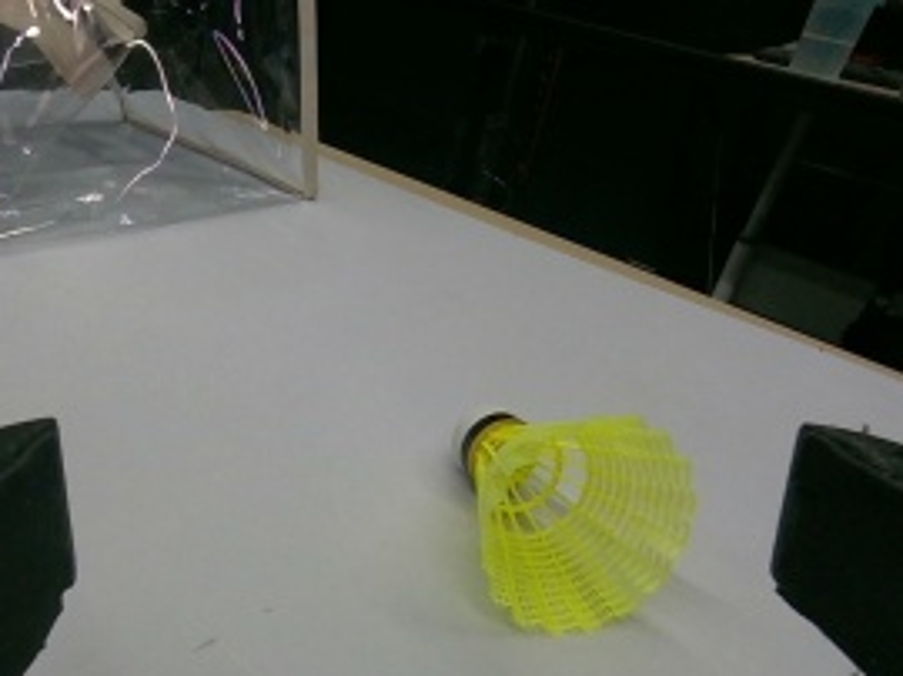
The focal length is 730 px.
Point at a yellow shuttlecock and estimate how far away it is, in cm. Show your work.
Pixel: (570, 517)
Endpoints: (572, 424), (604, 626)
Span in pixels = √((604 - 572)² + (626 - 424)²) = 205 px
True span ≈ 6.0 cm
Distance = focal length · true span / span in pixels = 730 · 6.0 / 205 = 21.4 cm
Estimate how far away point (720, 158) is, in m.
1.668
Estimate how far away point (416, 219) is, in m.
0.499
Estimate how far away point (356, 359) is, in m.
0.319
